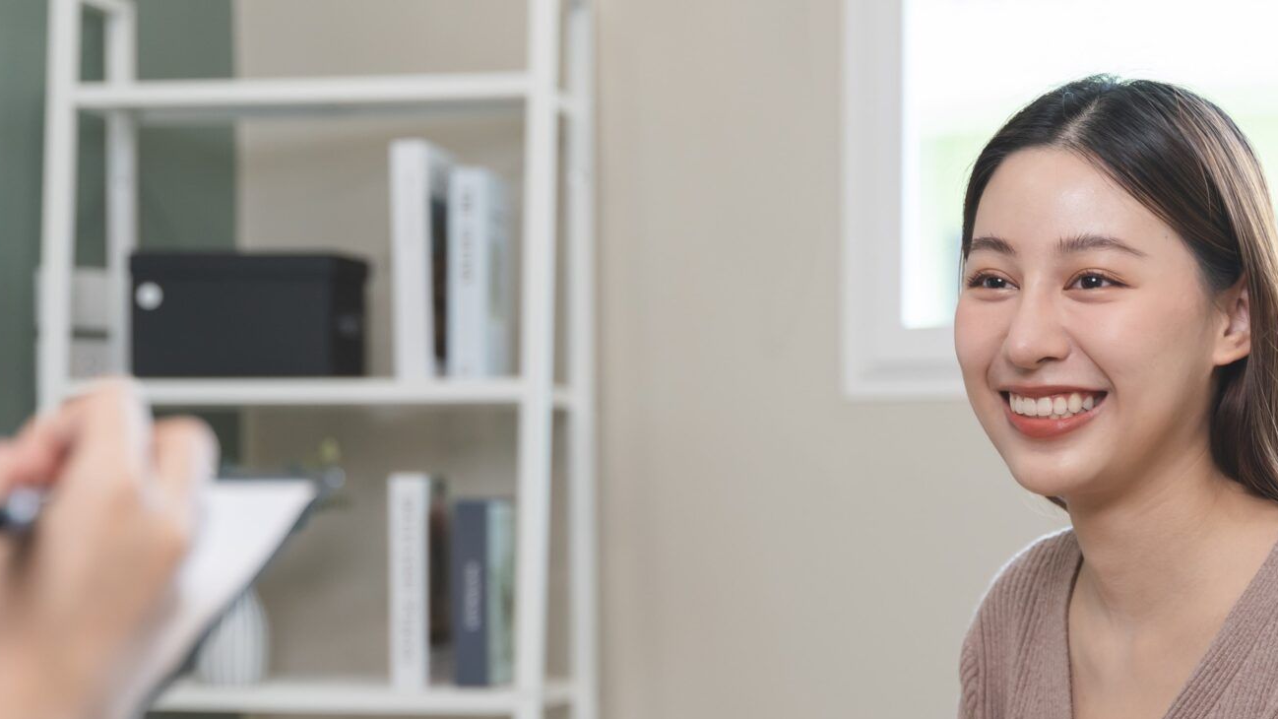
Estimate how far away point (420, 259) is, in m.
2.422
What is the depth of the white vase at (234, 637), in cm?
249.8
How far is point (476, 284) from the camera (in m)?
2.441
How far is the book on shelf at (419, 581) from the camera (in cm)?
244.3
